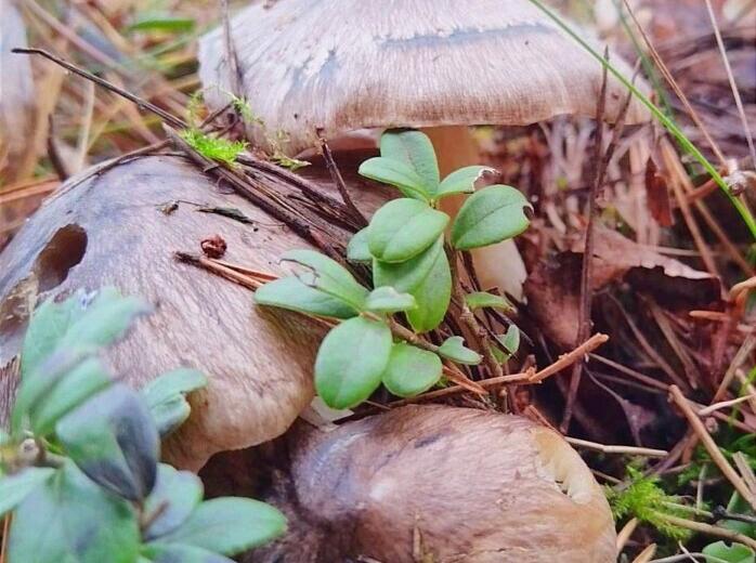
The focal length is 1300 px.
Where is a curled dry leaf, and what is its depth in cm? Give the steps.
Pixel: (610, 269)
Endpoints: (525, 290), (718, 279)
Size in the image = √((718 − 525)² + (290 − 279)²) = 193 px
Physical size ≈ 4.8 cm
Depth = focal length × physical size ÷ size in the image = 1300 × 4.8 ÷ 193 = 32.3 cm
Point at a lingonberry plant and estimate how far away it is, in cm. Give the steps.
Pixel: (401, 277)
Endpoints: (327, 403), (466, 167)
Size in the image = √((466 − 327)² + (403 − 167)²) = 274 px
Physical size ≈ 5.1 cm
Depth = focal length × physical size ÷ size in the image = 1300 × 5.1 ÷ 274 = 24.2 cm
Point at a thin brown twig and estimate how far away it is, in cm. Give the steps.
Pixel: (588, 235)
Endpoints: (565, 430), (608, 50)
Size in the image = √((608 − 565)² + (430 − 50)²) = 382 px
Physical size ≈ 8.8 cm
Depth = focal length × physical size ÷ size in the image = 1300 × 8.8 ÷ 382 = 29.9 cm
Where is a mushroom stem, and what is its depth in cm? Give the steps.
Pixel: (485, 258)
Endpoints: (442, 128), (518, 299)
Size in the image = √((518 − 442)² + (299 − 128)²) = 187 px
Physical size ≈ 4.6 cm
Depth = focal length × physical size ÷ size in the image = 1300 × 4.6 ÷ 187 = 32.0 cm
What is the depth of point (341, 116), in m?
0.275
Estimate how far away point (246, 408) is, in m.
0.234
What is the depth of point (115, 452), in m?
0.205
